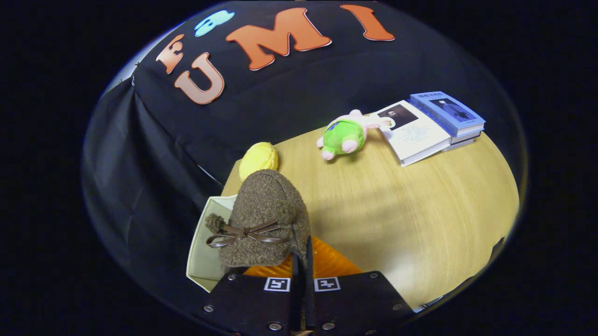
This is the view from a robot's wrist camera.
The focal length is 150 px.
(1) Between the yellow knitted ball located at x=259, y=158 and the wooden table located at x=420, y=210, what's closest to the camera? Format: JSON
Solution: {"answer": "wooden table"}
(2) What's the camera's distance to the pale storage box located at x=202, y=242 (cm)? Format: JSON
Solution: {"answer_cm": 25.0}
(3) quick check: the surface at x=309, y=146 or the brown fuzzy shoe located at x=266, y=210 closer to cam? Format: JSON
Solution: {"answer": "brown fuzzy shoe located at x=266, y=210"}
